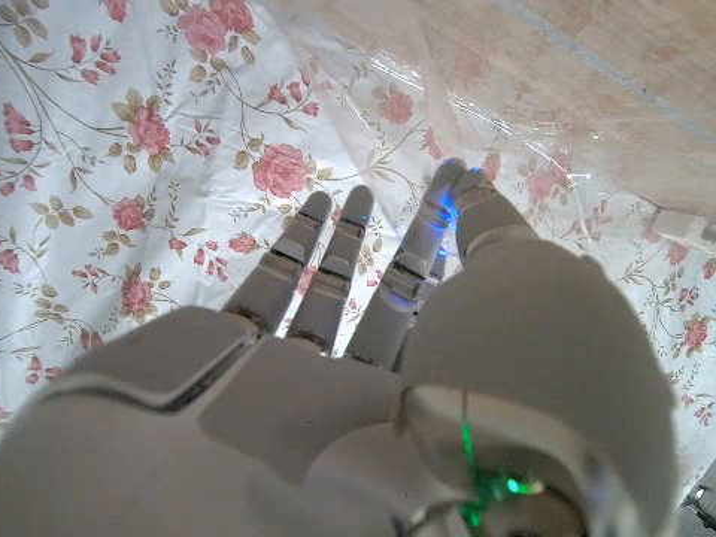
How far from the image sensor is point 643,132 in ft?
1.160

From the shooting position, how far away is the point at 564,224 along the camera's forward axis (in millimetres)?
627

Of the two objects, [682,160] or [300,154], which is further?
[300,154]

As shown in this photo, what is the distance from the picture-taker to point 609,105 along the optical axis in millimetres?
334

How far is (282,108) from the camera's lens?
53.7 cm

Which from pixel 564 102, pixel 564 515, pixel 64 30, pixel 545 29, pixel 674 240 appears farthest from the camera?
pixel 674 240

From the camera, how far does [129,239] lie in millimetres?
591

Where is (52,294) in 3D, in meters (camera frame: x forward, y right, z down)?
(0.611, -0.509, 0.042)

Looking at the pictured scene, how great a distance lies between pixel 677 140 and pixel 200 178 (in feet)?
2.100

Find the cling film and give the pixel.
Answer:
[518,90]

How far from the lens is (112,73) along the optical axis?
0.514 metres

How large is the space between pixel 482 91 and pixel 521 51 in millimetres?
143

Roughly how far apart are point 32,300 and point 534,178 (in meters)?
0.891

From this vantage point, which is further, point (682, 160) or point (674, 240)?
point (674, 240)

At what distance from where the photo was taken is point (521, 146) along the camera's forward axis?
57.5 cm

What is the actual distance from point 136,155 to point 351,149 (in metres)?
0.331

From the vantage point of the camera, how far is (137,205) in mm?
578

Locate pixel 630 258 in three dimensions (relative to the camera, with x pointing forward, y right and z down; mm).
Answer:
(662, 589, -19)
